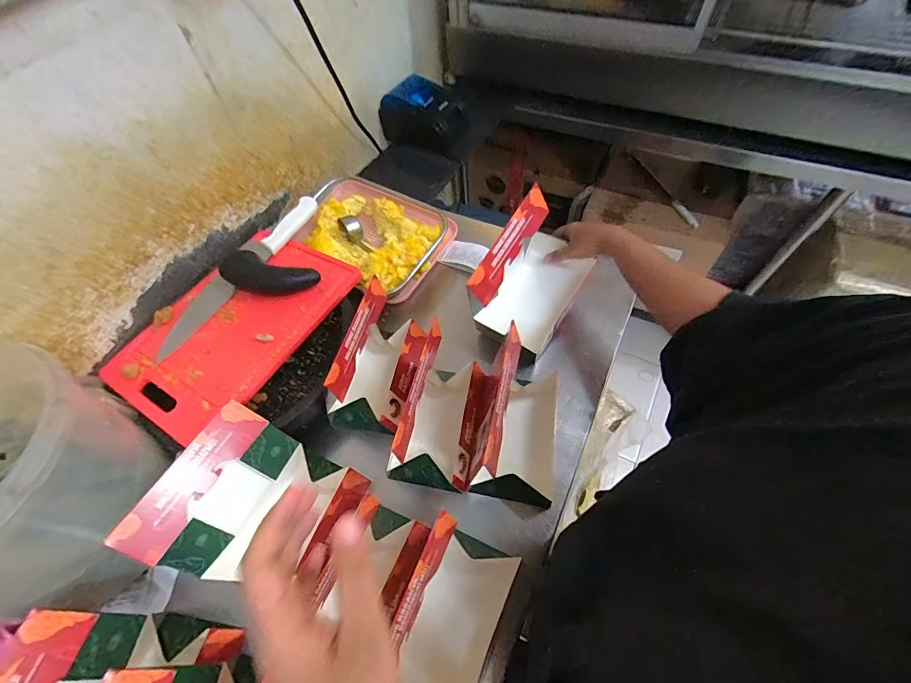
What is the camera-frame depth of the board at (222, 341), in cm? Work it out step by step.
Edge pixels: (143, 416), (319, 252)
Real size across the line of sight ≈ 38.0 cm
Apparent size = sqrt((319 - 143)^2 + (416 - 252)^2) = 241 px
Focal length ≈ 380 px
Depth = focal length * real size / apparent size = 380 * 38.0 / 241 = 59.9 cm
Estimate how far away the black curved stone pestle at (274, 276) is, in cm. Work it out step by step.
Edge pixels: (222, 259), (314, 286)
Real size across the line of sight ≈ 15.1 cm
Apparent size = sqrt((314 - 222)^2 + (286 - 259)^2) = 96 px
Depth = focal length * real size / apparent size = 380 * 15.1 / 96 = 59.8 cm
